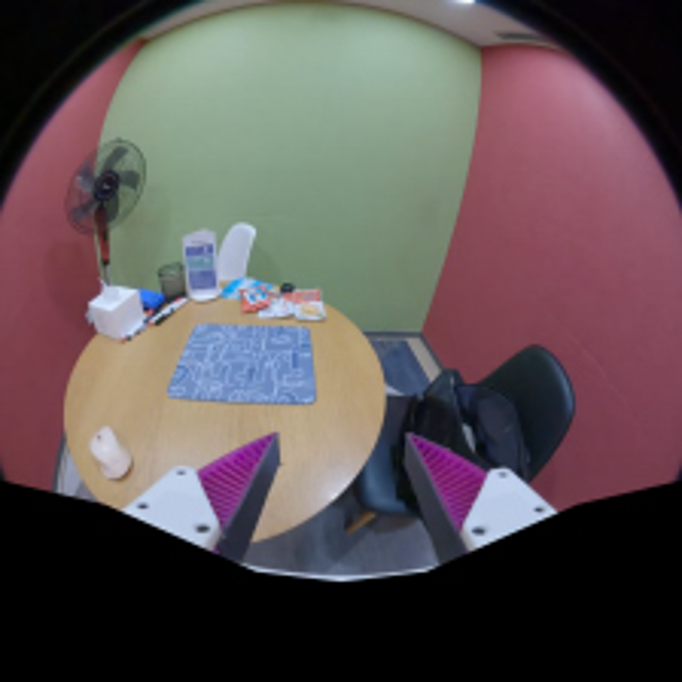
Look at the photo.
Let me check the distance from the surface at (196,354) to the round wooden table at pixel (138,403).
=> 7.1 inches
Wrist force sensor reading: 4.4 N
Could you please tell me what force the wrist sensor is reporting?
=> 4.4 N
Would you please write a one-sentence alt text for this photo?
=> A wrist-camera view of a gripper in a small room with a table holding a mat and assorted items, a chair beside it and a standing fan in the corner.
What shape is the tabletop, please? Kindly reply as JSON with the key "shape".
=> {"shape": "round"}
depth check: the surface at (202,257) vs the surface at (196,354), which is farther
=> the surface at (202,257)
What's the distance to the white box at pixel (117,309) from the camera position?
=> 19.0 inches
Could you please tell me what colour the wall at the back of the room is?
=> The back wall is green.
